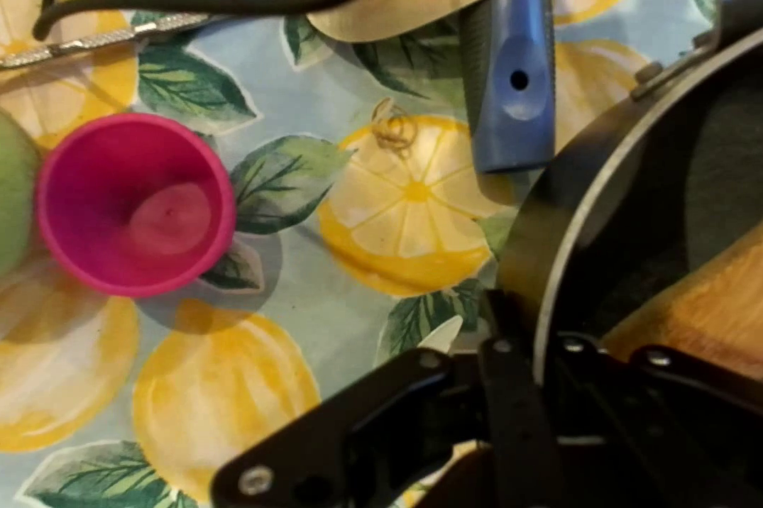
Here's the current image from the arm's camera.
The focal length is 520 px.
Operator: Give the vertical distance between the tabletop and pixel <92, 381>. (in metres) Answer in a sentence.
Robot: Its height is 0.000m.
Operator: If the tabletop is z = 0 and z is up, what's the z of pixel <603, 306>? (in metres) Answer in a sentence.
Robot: Its height is 0.033m.
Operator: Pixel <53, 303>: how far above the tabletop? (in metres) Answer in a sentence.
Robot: It's 0.000m up.
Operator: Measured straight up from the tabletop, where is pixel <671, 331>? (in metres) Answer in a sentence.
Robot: It's 0.078m up.
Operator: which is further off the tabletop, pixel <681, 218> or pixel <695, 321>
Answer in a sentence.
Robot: Pixel <695, 321> is higher.
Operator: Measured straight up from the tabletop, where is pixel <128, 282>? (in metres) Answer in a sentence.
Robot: It's 0.027m up.
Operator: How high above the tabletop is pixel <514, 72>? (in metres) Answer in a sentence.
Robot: It's 0.025m up.
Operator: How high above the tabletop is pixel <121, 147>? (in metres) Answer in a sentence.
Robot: Its height is 0.024m.
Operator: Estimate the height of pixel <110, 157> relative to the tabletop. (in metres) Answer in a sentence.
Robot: Its height is 0.023m.
